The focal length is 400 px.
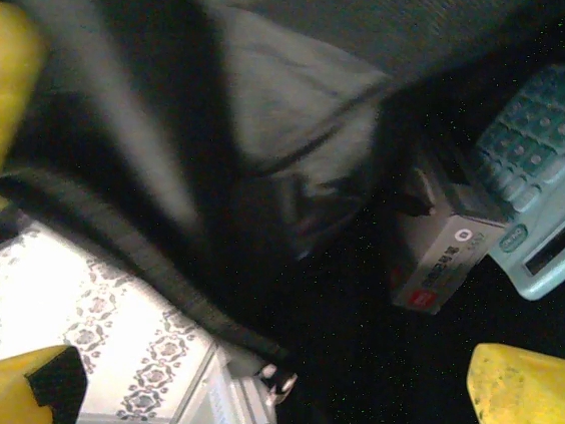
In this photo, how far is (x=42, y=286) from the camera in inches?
20.63

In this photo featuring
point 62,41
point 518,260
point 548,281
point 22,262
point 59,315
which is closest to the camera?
point 62,41

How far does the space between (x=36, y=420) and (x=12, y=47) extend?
0.316 feet

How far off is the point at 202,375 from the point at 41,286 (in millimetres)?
296

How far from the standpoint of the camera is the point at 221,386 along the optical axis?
59.6 cm

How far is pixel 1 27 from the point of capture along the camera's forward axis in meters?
0.107

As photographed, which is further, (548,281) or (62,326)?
(62,326)

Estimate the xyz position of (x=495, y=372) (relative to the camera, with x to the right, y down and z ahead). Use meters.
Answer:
(0.046, 0.035, 0.085)

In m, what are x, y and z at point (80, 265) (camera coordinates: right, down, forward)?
(-0.277, 0.073, 0.532)

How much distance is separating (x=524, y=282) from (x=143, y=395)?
65.1 cm

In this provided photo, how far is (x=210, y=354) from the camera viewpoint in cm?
66.1

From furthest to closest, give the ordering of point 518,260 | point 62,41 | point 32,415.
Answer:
point 518,260 → point 62,41 → point 32,415

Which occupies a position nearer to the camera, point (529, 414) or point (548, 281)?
point (529, 414)

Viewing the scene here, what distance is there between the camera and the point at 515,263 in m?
0.213

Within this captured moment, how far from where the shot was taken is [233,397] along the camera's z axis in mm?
557

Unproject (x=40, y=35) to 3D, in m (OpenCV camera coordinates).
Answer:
(-0.071, -0.052, 0.113)

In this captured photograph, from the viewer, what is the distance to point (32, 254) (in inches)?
19.73

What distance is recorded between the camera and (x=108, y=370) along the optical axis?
2.030ft

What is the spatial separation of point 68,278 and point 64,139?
47.4 centimetres

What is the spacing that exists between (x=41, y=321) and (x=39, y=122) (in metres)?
0.525

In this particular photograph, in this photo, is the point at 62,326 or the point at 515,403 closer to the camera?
the point at 515,403

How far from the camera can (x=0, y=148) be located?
11.6cm

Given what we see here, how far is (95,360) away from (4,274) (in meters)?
0.196
